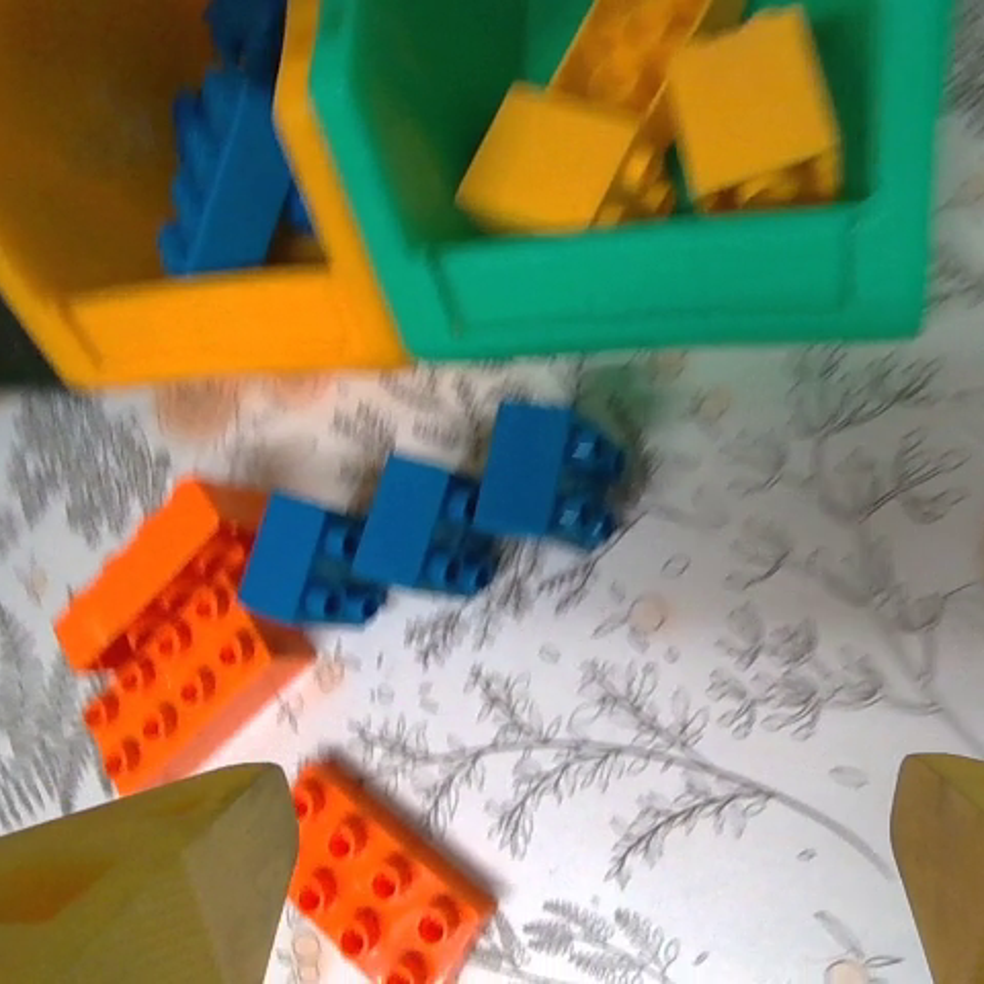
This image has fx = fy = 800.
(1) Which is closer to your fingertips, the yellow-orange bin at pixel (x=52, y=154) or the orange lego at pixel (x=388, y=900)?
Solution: The orange lego
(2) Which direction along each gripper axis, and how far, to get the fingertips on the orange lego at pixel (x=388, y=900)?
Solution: Left: 0.049 m, then down: 0.101 m, then forward: 0.065 m
